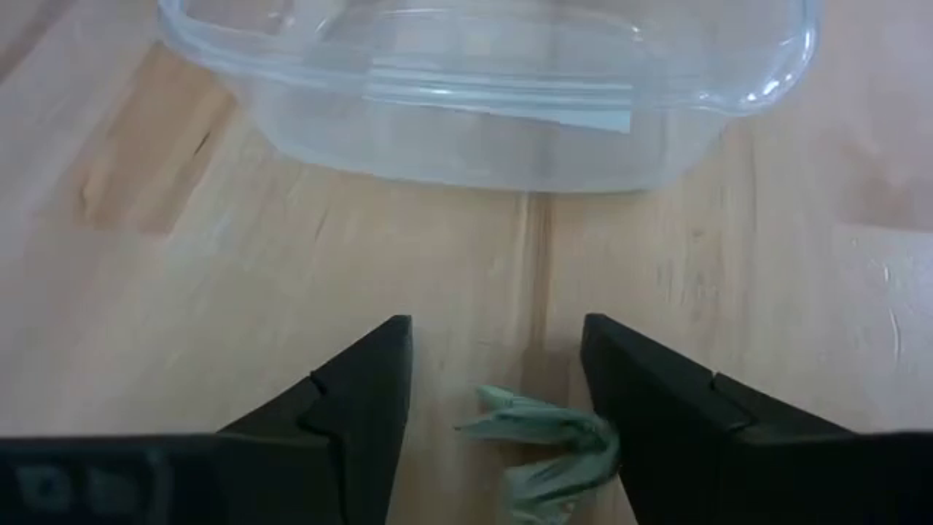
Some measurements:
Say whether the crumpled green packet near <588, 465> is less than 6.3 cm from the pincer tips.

yes

